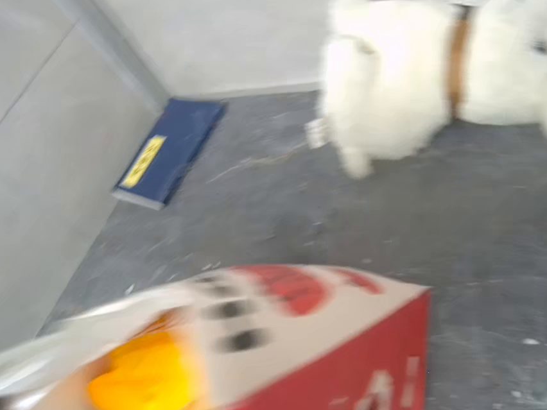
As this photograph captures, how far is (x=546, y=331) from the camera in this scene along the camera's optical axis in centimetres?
30.6

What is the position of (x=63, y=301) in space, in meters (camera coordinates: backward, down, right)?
(-0.643, 0.138, -0.315)

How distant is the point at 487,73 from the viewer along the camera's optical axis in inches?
14.92

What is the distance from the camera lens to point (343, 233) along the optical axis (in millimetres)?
450

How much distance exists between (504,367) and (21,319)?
0.696m

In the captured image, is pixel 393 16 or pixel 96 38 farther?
pixel 96 38

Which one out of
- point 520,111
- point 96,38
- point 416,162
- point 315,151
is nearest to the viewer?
point 520,111

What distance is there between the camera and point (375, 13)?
0.426 meters

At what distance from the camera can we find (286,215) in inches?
20.00

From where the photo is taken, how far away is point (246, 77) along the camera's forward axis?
0.717 meters

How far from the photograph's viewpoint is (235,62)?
2.301 ft

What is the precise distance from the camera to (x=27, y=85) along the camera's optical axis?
2.268ft

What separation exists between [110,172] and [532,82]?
669 millimetres

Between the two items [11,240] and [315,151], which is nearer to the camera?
[315,151]

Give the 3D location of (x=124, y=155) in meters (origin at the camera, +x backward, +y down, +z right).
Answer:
(-0.817, -0.081, -0.275)

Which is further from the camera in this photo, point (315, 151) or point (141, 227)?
point (141, 227)

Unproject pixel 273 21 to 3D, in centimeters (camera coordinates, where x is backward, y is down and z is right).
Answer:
(-60.2, -22.6, 0.0)

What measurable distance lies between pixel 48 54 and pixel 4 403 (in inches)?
26.26

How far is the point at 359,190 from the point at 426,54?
140 mm

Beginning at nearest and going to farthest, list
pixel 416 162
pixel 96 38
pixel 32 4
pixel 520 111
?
pixel 520 111, pixel 416 162, pixel 32 4, pixel 96 38

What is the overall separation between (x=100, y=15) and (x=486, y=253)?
69.1cm

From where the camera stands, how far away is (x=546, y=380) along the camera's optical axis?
28.8 centimetres

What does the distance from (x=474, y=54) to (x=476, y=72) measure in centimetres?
1.5
